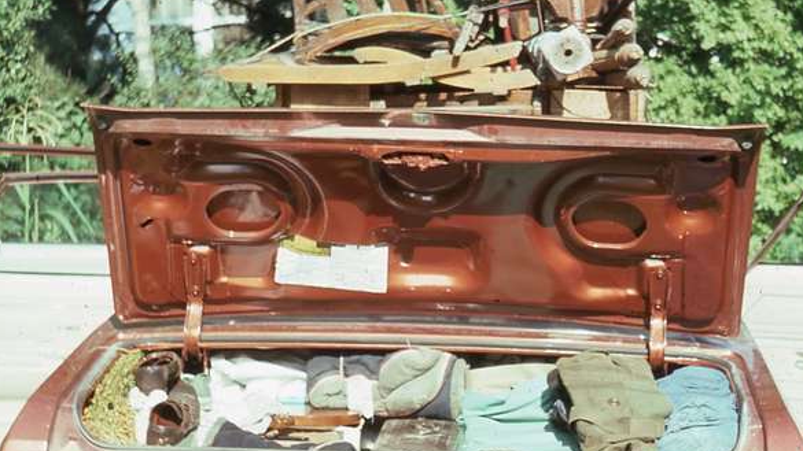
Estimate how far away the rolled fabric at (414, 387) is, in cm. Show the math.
Edge pixels: (375, 383), (465, 383)
Real size across the line of sight ≈ 29.8 cm
Apparent size = 465 − 375 = 90 px
Focal length ≈ 1680 px
Distance from the camera = focal length × real size / apparent size = 1680 × 29.8 / 90 = 556.3 cm
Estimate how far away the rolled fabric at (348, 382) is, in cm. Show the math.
Edge pixels: (306, 386), (376, 386)
Real size across the line of sight ≈ 24.2 cm
Apparent size = 376 − 306 = 70 px
Distance from the camera = focal length × real size / apparent size = 1680 × 24.2 / 70 = 580.8 cm
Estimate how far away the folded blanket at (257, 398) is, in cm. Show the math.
Edge pixels: (210, 393), (306, 393)
Real size across the line of sight ≈ 33.4 cm
Apparent size = 306 − 210 = 96 px
Distance from the camera = focal length × real size / apparent size = 1680 × 33.4 / 96 = 584.5 cm
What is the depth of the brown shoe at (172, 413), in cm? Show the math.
Edge pixels: (146, 442), (197, 394)
Real size across the line of sight ≈ 22.7 cm
Apparent size = √((197 − 146)² + (442 − 394)²) = 70 px
Distance from the camera = focal length × real size / apparent size = 1680 × 22.7 / 70 = 544.8 cm
